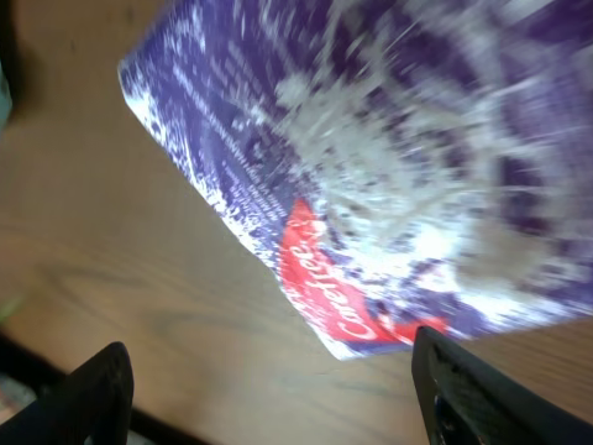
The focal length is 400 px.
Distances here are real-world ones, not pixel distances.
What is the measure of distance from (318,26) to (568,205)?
0.06 m

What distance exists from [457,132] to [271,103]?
41mm

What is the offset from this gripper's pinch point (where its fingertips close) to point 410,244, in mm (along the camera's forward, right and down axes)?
(8, 37, -29)

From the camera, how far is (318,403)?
0.27m

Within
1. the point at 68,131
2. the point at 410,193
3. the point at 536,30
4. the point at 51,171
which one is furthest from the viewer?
the point at 51,171

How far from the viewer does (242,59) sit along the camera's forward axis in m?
0.09

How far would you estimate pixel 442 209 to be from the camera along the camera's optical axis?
0.311 feet

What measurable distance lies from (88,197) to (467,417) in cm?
22.1

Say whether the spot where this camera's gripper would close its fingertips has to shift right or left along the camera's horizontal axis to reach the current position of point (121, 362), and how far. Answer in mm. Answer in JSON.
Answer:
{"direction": "left", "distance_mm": 31}

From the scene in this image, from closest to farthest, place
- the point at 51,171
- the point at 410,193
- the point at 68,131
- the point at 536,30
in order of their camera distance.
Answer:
the point at 536,30
the point at 410,193
the point at 68,131
the point at 51,171

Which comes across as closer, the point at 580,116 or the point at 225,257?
the point at 580,116

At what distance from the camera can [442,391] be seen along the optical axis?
0.08 meters

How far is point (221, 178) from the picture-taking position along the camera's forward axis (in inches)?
4.51

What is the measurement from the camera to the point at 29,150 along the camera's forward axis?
0.722 feet

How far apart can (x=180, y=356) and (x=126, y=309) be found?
54 mm

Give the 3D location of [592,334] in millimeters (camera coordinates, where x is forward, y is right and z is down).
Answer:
(170, 117, 45)

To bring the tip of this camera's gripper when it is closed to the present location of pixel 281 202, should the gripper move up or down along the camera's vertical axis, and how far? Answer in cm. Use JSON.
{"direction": "up", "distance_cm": 4.0}

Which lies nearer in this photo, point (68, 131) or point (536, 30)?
point (536, 30)

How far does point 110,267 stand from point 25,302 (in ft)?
0.48

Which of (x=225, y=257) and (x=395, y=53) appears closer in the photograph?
(x=395, y=53)

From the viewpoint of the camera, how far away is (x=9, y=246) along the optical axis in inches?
11.48

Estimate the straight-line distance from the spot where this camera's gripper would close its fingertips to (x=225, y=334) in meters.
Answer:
0.17

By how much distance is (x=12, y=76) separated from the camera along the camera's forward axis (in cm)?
19.2

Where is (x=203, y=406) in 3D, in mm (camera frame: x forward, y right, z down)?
(329, -78, 154)

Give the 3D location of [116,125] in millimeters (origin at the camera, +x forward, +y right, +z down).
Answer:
(189, -88, -48)

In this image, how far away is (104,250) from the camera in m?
0.25

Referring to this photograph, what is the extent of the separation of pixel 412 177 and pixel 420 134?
1.0 centimetres
